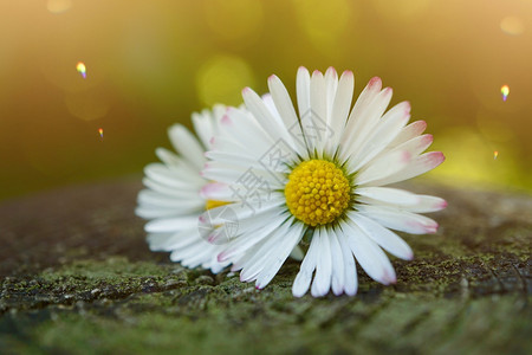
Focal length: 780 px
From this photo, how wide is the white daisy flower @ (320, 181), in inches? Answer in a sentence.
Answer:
The true width of the white daisy flower @ (320, 181) is 0.9 in.
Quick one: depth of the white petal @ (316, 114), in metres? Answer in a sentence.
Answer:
Looking through the camera, the white petal @ (316, 114) is about 0.078 m away.
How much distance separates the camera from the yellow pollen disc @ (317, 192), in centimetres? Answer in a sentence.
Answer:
The estimated depth of the yellow pollen disc @ (317, 192) from the camera is 7.7 cm.
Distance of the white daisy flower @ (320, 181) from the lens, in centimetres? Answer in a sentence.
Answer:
Measured from the camera, the white daisy flower @ (320, 181) is 7.7 cm away.
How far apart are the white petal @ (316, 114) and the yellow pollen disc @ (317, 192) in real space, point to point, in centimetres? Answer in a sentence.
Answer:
The yellow pollen disc @ (317, 192) lies at a distance from the white petal @ (316, 114) of about 0.8 cm.
